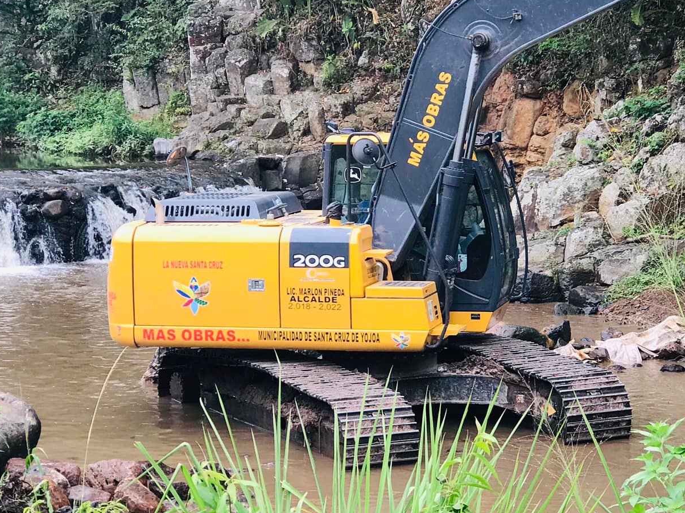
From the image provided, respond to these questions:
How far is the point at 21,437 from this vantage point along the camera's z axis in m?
7.23

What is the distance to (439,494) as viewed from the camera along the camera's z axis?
12.5 ft

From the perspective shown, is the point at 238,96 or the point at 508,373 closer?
the point at 508,373

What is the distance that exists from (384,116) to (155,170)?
500cm

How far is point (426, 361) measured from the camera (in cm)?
876

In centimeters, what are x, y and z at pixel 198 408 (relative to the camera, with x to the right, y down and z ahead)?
(-124, 131, 964)

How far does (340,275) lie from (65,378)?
3.47 m

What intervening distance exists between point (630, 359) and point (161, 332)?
4.59 m

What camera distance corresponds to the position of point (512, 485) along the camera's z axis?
12.5 feet

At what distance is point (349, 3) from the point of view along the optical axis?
26.2 meters

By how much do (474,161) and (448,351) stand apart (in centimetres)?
165

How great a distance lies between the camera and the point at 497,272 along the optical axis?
8.95 m

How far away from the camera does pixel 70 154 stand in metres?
29.5

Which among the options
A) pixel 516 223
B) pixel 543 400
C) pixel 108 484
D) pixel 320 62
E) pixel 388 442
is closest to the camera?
pixel 388 442

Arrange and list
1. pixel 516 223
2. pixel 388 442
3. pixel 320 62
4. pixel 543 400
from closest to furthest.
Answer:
1. pixel 388 442
2. pixel 543 400
3. pixel 516 223
4. pixel 320 62

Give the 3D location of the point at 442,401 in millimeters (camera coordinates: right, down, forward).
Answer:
(784, 1135, 8607)

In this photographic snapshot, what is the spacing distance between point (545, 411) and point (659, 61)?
14.4m

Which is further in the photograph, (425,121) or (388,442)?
(425,121)

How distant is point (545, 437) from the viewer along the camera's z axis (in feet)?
27.5

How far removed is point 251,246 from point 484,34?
8.10 ft

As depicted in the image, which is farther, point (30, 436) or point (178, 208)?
point (178, 208)

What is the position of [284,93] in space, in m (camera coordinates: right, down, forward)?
(-1.37, -3.86, 26.13)

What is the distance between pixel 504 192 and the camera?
9.15 m
